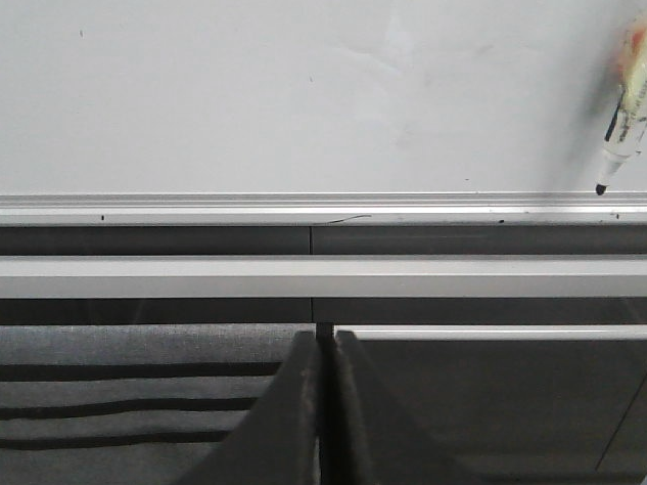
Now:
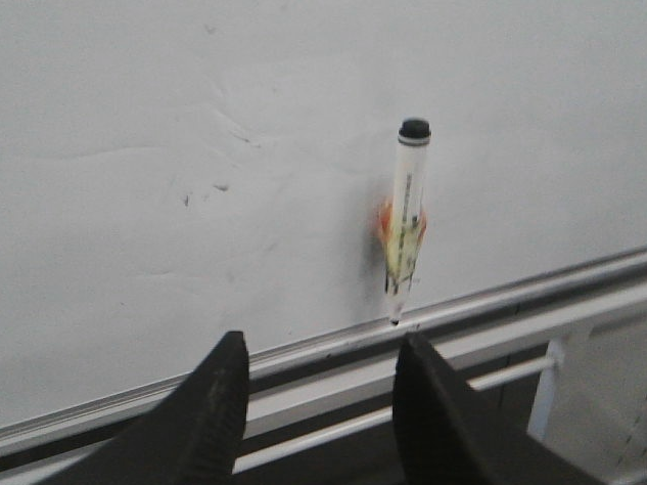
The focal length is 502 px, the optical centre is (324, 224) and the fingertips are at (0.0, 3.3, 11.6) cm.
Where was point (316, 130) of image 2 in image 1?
out of view
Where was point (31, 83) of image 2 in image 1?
out of view
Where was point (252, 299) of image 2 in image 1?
[442, 117]
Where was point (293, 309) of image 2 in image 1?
[481, 146]
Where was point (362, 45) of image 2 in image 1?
out of view
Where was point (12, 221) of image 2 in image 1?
out of view
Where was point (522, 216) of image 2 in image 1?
out of view
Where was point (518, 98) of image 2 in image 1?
out of view
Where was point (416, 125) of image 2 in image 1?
out of view
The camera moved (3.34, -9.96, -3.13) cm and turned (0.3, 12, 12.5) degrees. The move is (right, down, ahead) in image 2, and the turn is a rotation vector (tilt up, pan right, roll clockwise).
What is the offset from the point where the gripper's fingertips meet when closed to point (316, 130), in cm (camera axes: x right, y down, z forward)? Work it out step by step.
Same point in image 1: out of view, so can't triangulate
Depth by eye ≈ 24.4 cm
Right of the camera = (x - centre x) * depth / focal length = (316 - 324) * 24.4 / 502 = -0.4 cm
Down from the camera = (y - centre y) * depth / focal length = (130 - 224) * 24.4 / 502 = -4.6 cm
Offset = (right, down, depth) - fingertips = (-0.4, -4.6, 24.4) - (0.0, 3.3, 11.6) = (-0.4, -7.9, 12.8) cm
Between the fingers? no
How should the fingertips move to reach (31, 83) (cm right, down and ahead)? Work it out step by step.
Same point in image 1: out of view, so can't triangulate
Depth by eye ≈ 19.9 cm
Right of the camera = (x - centre x) * depth / focal length = (31 - 324) * 19.9 / 502 = -11.6 cm
Down from the camera = (y - centre y) * depth / focal length = (83 - 224) * 19.9 / 502 = -5.6 cm
Offset = (right, down, depth) - fingertips = (-11.6, -5.6, 19.9) - (0.0, 3.3, 11.6) = (-11.6, -8.9, 8.3) cm
Between the fingers? no
